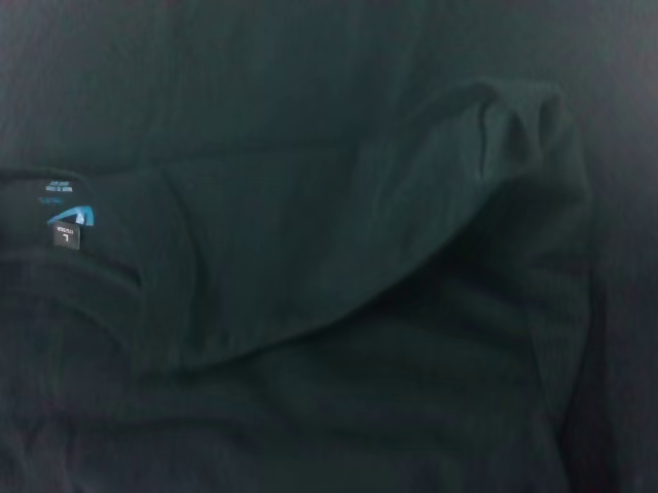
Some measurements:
Euclidean distance the neck label seen at x=67, y=218 to the spot at pixel x=428, y=396 = 23.3 centimetres
the neck label seen at x=67, y=218 z-depth = 35.4 centimetres
3D dist the spot at pixel x=607, y=141 to the spot at pixel x=569, y=347 = 8.2 centimetres
camera-to-spot at pixel x=428, y=396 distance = 23.1 centimetres
Distance (the spot at pixel x=291, y=190, the spot at pixel x=121, y=414) = 12.9 centimetres
farther one between the spot at pixel x=114, y=463 and the spot at pixel x=569, y=347 = The spot at pixel x=114, y=463
